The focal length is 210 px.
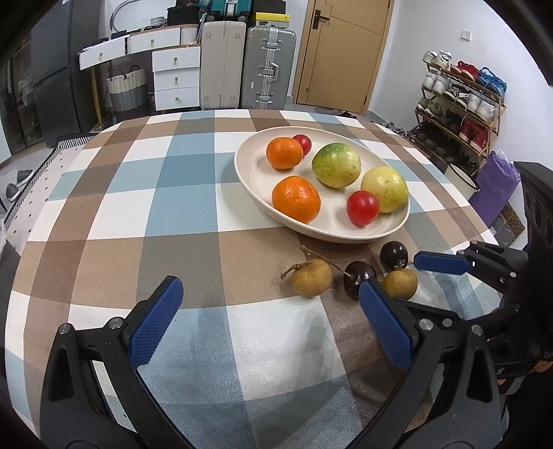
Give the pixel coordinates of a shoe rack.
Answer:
[459,107]

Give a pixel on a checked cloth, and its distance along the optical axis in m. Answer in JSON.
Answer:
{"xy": [172, 207], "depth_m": 0.196}

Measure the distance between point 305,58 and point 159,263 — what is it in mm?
2790

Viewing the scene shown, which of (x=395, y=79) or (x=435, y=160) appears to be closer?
(x=435, y=160)

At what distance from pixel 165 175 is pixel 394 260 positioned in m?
0.258

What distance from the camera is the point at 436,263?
0.456 ft

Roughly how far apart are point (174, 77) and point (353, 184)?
1771mm

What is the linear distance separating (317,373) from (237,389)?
0.052 m

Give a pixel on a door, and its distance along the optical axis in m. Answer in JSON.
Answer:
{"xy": [340, 51], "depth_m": 2.005}

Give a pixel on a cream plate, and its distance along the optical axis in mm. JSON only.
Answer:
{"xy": [249, 162], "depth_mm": 244}

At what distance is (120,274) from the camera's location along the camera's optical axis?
0.137 meters

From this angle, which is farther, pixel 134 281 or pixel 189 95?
pixel 189 95

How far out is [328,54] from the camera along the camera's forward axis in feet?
6.635

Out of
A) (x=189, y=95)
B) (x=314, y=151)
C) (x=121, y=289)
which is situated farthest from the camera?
(x=189, y=95)

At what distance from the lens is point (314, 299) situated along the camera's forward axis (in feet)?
0.489

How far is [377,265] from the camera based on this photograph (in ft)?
0.581

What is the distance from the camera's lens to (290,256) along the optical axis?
0.574 ft

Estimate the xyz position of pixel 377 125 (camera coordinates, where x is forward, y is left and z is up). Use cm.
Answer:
(49.1, -29.3, 25.0)

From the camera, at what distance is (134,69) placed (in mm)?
1458

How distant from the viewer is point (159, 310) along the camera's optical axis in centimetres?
7.8

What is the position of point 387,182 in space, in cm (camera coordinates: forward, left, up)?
(19.8, -12.3, 3.6)
